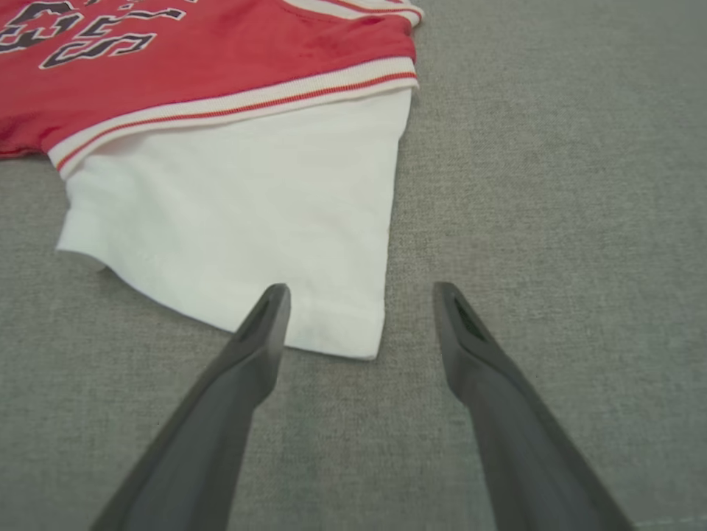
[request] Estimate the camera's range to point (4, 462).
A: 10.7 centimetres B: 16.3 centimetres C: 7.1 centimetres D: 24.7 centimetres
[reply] A
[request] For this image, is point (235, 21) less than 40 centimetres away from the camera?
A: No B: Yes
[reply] B
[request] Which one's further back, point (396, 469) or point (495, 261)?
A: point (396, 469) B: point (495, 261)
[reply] B
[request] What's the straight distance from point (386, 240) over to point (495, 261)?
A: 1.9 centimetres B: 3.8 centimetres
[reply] B
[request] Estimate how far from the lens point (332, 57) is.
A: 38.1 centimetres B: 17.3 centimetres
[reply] B
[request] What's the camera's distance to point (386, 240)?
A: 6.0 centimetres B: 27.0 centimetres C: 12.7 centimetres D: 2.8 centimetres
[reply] C
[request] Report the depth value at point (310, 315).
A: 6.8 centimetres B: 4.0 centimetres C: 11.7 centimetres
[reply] C
